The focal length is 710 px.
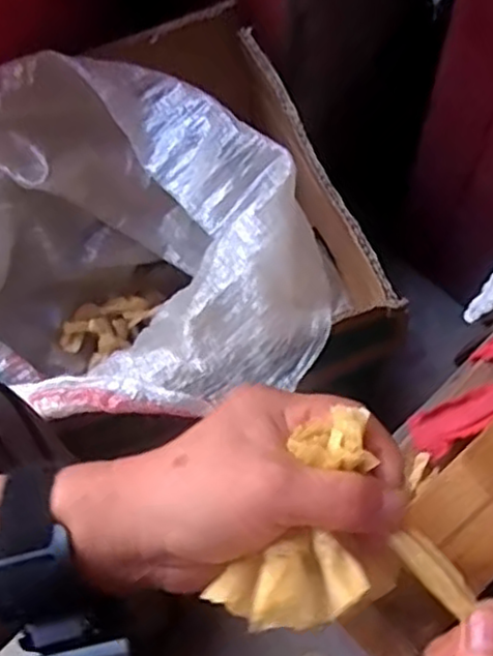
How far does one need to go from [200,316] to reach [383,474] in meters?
0.25

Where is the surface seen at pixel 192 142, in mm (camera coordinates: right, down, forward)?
(-38, -134, 564)

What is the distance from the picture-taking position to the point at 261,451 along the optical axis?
275mm

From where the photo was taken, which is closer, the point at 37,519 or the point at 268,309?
the point at 37,519

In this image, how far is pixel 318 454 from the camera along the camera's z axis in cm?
27.3

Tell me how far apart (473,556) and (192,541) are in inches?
6.70

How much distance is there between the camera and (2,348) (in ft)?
1.97

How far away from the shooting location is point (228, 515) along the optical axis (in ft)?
0.86

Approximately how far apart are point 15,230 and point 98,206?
0.233 feet

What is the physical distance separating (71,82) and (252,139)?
0.14 metres

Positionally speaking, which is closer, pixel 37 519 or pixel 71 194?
pixel 37 519

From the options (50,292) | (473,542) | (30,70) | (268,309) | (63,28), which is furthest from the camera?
(50,292)

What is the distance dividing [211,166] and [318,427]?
31.5 cm

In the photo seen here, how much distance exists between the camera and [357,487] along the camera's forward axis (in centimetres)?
26.4

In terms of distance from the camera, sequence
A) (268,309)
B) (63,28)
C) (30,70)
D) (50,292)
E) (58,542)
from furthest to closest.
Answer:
(50,292) → (63,28) → (30,70) → (268,309) → (58,542)

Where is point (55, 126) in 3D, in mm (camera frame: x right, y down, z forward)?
(-143, -148, 590)

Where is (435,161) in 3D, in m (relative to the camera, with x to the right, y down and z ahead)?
(0.171, -0.145, 0.650)

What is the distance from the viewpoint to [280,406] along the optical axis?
0.29 meters

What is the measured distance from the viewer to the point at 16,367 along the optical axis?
0.60m

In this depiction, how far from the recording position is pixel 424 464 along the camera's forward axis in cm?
38.8

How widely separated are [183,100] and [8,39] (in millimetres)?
142

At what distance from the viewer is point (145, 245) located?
658mm

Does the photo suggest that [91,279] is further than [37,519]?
Yes
